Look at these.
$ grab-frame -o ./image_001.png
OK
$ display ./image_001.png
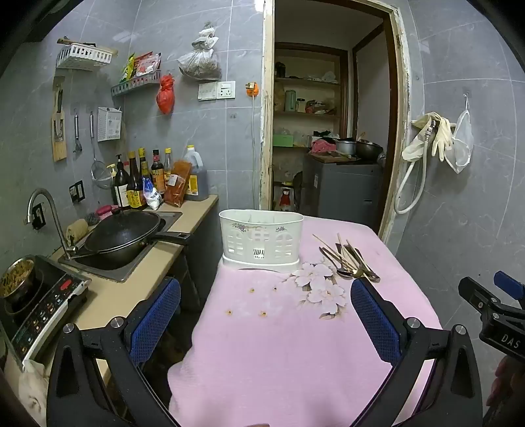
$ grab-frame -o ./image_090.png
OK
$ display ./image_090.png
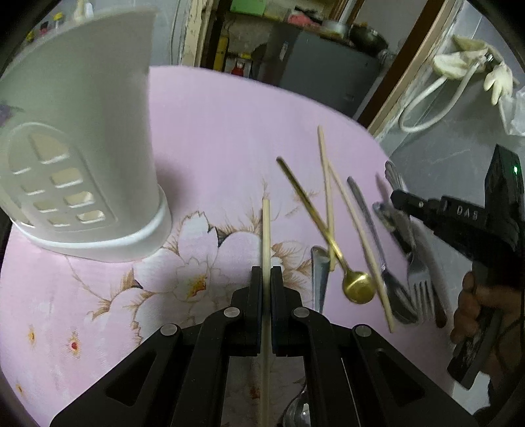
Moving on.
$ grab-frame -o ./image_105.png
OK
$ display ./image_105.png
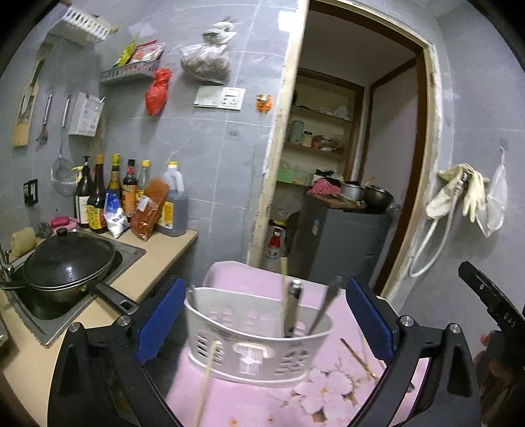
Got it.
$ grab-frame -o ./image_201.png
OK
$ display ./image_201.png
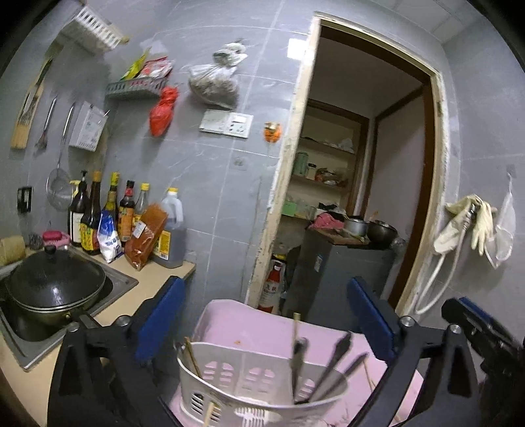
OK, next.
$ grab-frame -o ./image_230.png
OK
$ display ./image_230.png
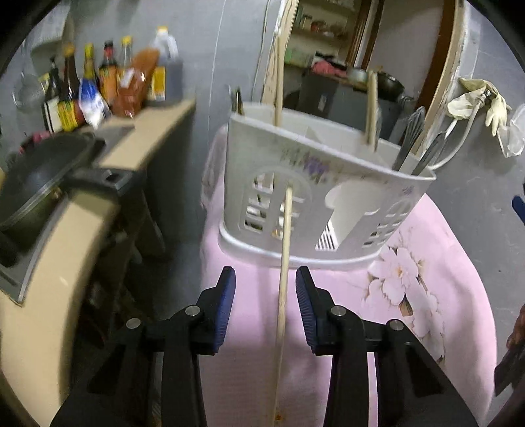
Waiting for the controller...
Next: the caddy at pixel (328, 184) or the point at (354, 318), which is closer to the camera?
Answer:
point at (354, 318)
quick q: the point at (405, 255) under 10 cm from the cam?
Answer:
No
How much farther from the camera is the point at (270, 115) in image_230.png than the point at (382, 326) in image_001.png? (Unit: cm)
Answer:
8.0
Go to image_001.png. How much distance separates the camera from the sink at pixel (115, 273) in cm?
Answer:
40.7
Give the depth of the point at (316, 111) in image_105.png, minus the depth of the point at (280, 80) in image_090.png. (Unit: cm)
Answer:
95.5
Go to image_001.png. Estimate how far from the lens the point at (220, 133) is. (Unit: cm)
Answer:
84.7
